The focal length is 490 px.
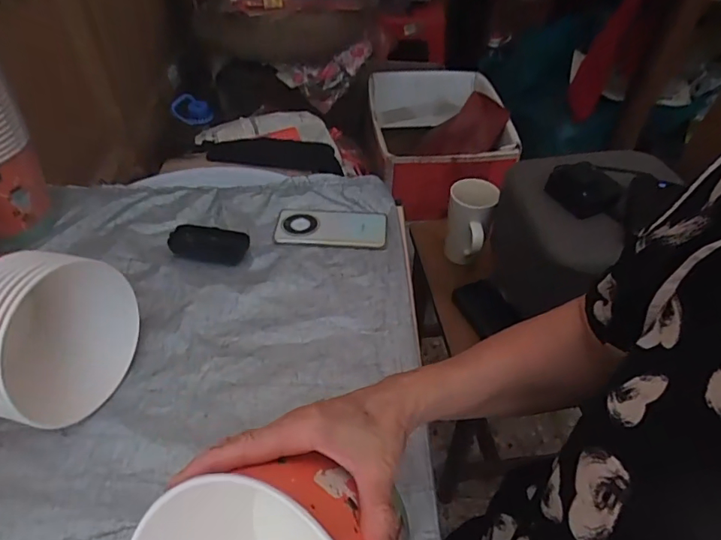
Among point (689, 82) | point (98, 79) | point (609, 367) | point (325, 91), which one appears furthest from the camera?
point (689, 82)

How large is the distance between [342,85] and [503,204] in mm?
760

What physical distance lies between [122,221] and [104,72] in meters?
0.535

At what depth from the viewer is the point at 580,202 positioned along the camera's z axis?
72.4 cm

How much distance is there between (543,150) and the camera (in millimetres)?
1957

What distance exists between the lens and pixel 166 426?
0.481 meters

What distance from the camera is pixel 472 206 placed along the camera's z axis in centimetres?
85.6

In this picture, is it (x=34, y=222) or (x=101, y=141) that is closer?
(x=34, y=222)

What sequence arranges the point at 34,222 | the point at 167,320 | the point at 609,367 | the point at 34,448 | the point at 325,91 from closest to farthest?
the point at 609,367 → the point at 34,448 → the point at 167,320 → the point at 34,222 → the point at 325,91

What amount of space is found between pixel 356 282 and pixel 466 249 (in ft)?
1.060

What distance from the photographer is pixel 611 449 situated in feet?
0.907

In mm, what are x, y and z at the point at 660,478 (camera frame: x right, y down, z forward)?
(146, 102, 242)

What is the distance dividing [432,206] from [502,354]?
41.15 inches

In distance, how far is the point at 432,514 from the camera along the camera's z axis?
1.432ft

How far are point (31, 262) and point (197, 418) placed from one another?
217mm

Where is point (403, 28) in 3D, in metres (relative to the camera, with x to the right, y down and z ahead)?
(0.183, -1.044, 2.158)

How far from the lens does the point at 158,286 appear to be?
629 millimetres

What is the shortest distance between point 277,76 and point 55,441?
1.135m

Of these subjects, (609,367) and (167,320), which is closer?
(609,367)

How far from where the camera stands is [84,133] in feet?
3.490

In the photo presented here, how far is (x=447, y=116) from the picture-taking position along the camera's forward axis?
184.8 centimetres

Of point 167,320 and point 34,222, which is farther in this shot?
point 34,222

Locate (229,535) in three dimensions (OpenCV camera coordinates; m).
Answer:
(-0.102, 0.206, 0.368)
